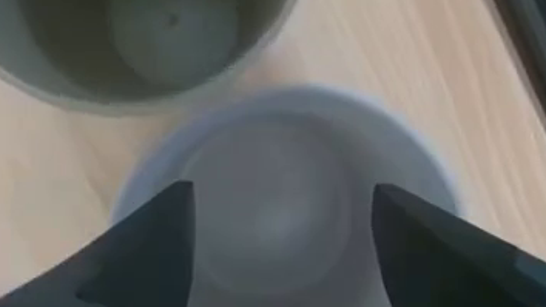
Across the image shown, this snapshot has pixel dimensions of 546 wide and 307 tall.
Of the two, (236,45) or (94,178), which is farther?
(94,178)

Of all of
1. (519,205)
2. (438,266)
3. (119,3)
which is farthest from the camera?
(519,205)

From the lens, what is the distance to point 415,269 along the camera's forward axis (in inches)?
3.52

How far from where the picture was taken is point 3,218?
26.5 cm

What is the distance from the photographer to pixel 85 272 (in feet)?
0.213

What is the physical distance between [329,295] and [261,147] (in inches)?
2.78

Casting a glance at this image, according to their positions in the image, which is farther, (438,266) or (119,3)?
(119,3)

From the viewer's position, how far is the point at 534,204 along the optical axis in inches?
9.70

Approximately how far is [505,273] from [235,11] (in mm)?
181

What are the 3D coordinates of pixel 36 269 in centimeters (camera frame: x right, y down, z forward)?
(-13.2, 6.4, 26.9)

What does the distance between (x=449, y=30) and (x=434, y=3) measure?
0.014 metres

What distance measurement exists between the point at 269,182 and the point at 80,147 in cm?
10.9

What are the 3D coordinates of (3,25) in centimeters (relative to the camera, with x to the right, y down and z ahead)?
(-6.4, -3.0, 11.2)

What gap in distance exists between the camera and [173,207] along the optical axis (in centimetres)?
9.2

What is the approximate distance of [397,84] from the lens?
0.236 meters

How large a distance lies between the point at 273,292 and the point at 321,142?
0.072m

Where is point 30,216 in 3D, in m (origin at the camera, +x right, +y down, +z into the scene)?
(-0.135, 0.035, 0.267)

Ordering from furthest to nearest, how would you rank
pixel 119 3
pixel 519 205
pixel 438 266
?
pixel 519 205 → pixel 119 3 → pixel 438 266

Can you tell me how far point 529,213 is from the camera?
9.71 inches

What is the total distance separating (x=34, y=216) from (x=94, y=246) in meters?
0.221

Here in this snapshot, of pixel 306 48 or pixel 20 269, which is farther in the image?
pixel 20 269

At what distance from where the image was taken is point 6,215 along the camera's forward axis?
0.871 feet

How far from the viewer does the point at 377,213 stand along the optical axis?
0.108 m
